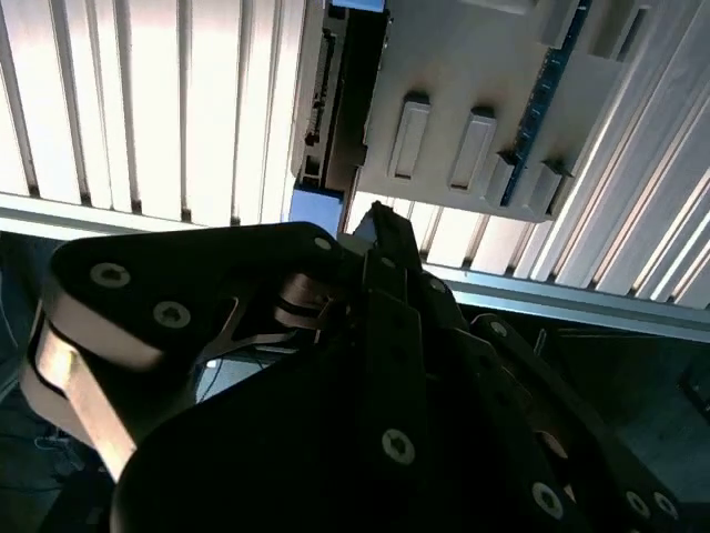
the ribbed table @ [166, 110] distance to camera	12.2 inches
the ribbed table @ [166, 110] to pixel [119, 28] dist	2.2 inches
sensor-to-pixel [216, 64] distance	11.5 inches
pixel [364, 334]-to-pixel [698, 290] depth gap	12.0 inches
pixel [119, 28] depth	11.0 inches
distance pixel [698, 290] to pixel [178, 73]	18.3 inches
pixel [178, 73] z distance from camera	11.6 inches
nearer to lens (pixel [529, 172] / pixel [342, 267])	Pixel [342, 267]
